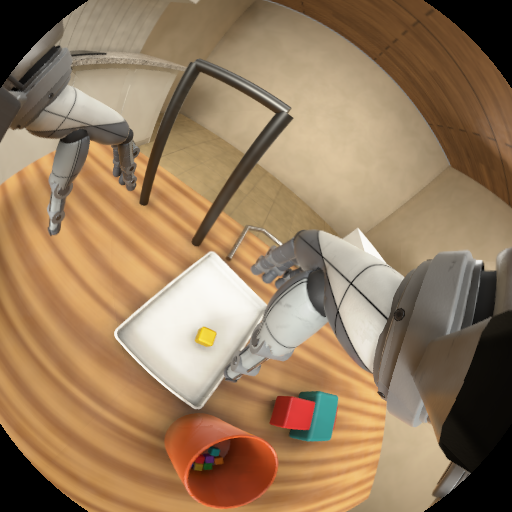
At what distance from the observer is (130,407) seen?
138 millimetres

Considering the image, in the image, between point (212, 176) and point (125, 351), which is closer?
point (125, 351)

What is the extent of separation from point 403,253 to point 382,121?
194.8 cm

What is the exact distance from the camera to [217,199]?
258 mm

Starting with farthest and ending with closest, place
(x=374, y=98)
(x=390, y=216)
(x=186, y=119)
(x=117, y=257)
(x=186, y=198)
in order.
(x=390, y=216) > (x=186, y=119) > (x=374, y=98) > (x=186, y=198) > (x=117, y=257)

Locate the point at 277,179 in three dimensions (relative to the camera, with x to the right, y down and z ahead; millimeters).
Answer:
(358, -1274, 2878)

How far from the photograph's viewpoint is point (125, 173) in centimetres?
17.1

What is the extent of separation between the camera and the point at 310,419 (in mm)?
212

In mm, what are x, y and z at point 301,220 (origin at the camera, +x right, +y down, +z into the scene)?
(646, -504, 2531)

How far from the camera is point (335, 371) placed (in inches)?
14.39

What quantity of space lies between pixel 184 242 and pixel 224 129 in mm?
3024

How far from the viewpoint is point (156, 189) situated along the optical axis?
0.346 m

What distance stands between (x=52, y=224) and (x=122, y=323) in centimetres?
14.6

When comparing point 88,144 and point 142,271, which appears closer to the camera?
point 88,144

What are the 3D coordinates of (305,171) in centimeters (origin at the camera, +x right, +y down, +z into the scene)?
(79.0, -134.8, 266.0)

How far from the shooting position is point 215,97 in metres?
2.144

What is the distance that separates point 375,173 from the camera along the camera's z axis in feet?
7.488

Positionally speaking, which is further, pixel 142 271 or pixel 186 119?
pixel 186 119

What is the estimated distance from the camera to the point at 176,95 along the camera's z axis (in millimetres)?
161

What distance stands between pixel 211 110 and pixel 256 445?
3.482 metres

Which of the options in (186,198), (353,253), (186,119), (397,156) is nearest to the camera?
(353,253)

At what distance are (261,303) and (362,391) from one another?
0.440 m

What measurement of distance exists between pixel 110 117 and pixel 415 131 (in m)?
3.425
